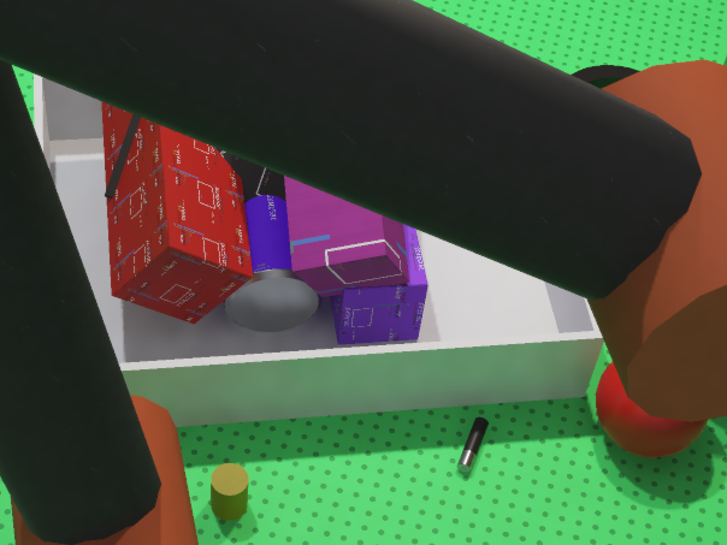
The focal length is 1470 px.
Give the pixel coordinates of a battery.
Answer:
(472, 444)

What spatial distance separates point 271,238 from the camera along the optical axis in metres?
1.084

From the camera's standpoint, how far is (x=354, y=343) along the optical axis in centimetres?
112.0

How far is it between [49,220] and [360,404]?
19.26 inches

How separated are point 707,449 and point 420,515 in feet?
0.734

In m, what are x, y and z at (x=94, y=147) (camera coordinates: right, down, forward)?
(-0.226, -0.105, 1.228)

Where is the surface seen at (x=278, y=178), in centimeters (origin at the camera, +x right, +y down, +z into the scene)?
(-6.4, -7.1, 111.2)

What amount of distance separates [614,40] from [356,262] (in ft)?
1.562

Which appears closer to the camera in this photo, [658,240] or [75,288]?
[658,240]

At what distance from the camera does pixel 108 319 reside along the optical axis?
1.116 m

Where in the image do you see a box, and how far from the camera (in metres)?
[173, 220], 1.029 metres

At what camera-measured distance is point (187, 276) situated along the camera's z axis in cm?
104.4

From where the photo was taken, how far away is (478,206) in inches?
21.79

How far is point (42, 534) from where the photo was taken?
79.6 centimetres

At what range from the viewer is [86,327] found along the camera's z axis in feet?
2.224

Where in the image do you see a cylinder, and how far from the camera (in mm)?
[229, 491], 995 mm

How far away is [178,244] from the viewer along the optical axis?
102.0 cm

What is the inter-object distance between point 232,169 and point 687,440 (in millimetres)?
387
